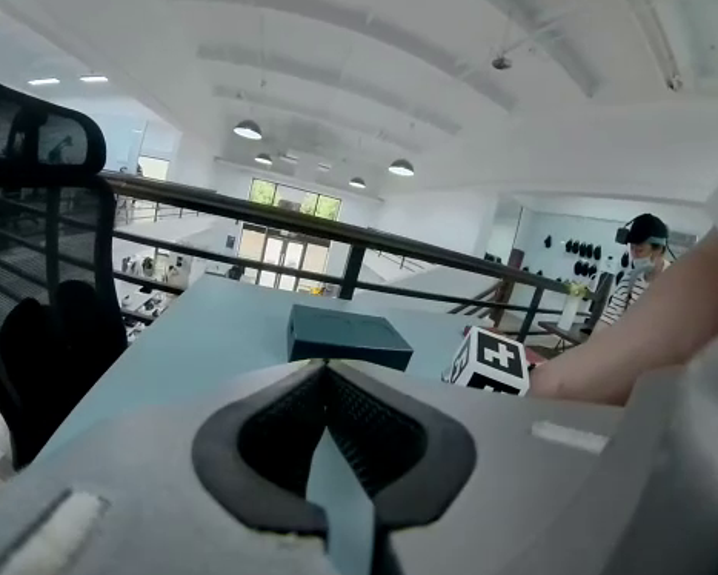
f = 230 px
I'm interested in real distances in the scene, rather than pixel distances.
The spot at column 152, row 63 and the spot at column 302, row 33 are 2.3 meters apart.
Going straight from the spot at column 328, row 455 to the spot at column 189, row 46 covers 5.3 meters.
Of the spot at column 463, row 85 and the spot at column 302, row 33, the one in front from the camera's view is the spot at column 302, row 33.
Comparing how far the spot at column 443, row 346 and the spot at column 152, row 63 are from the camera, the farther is the spot at column 152, row 63.
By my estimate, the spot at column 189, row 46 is 1.9 meters from the camera.
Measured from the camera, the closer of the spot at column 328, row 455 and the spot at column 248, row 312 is the spot at column 328, row 455.
